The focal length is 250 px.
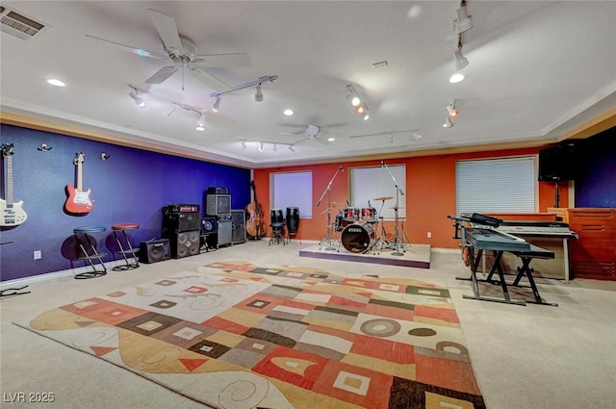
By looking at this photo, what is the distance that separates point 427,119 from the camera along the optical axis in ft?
13.3

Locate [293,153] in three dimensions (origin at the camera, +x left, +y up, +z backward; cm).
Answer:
(40, 136, -665)

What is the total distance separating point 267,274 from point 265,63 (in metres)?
3.06

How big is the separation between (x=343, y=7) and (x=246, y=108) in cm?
213

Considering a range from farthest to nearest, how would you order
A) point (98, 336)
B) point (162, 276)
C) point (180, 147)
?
point (180, 147) > point (162, 276) > point (98, 336)

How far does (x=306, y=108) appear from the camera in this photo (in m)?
3.55

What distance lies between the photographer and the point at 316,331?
225 centimetres

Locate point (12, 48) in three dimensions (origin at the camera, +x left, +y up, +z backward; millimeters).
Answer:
(2574, 1356, -2174)

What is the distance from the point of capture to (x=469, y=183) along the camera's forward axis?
5.81 m

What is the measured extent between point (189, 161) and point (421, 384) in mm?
6599

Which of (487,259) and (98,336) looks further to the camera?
(487,259)

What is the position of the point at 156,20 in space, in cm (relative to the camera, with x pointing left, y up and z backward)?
(101, 123, -167)

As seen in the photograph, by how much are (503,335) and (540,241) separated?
105 inches

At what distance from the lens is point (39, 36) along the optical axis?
2016 mm

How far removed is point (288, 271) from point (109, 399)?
115 inches

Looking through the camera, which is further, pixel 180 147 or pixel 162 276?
pixel 180 147

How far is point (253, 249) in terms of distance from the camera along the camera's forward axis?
6.47m

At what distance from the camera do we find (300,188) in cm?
779

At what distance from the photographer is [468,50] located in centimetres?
221

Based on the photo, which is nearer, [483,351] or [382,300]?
[483,351]

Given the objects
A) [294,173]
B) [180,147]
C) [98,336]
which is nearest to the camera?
[98,336]

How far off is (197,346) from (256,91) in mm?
2644

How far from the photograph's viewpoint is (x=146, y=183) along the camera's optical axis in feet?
18.0
